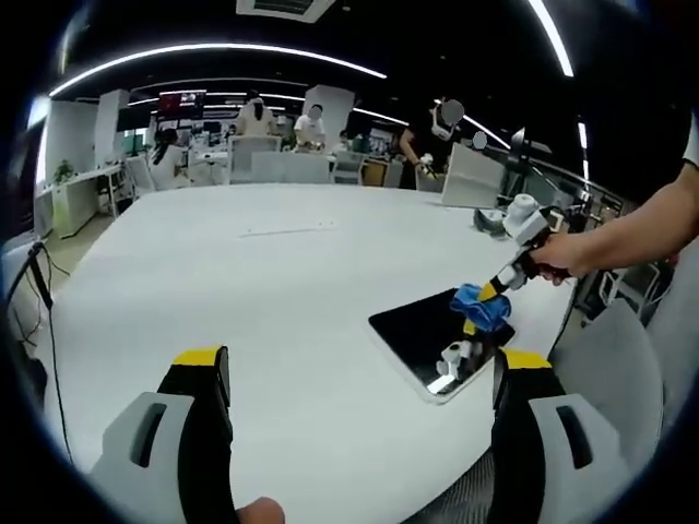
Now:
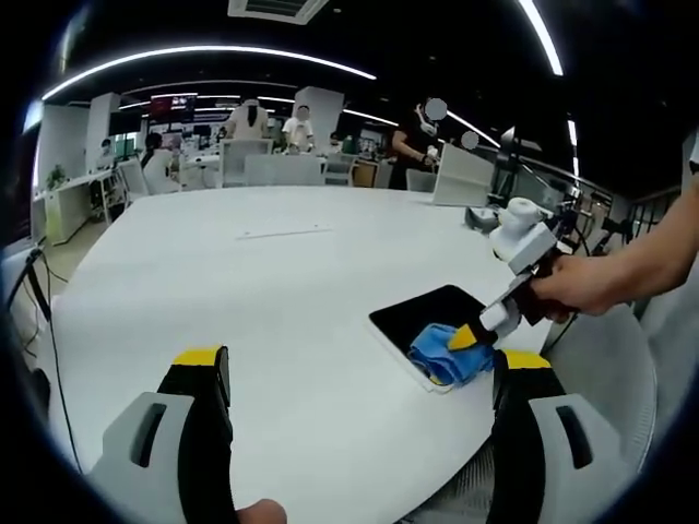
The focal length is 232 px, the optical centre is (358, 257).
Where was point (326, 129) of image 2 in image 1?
[335, 127]
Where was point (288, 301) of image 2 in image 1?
[288, 301]
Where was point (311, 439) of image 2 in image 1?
[302, 443]
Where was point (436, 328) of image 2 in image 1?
moved
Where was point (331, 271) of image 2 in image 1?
[334, 271]
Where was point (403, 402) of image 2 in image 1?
[400, 410]
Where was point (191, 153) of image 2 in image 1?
[200, 149]
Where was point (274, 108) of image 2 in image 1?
[284, 106]
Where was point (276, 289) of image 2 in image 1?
[277, 289]
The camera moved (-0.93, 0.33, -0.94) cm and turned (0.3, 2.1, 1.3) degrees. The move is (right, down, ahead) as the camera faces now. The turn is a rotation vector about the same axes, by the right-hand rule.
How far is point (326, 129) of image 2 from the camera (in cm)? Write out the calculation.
Same point in image 1: (335, 127)
Lens distortion: too large to triangulate
Estimated depth ≈ 469.2 cm
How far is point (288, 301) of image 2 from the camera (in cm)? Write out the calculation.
Same point in image 1: (288, 301)
Lens distortion: small
Without the rotation = (288, 301) rotated by (-0.3, -2.1, -1.3) degrees = (280, 304)
Disparity in x = 280 - 288 = -8 px, too small to triangulate
Estimated depth ≈ 34.3 cm
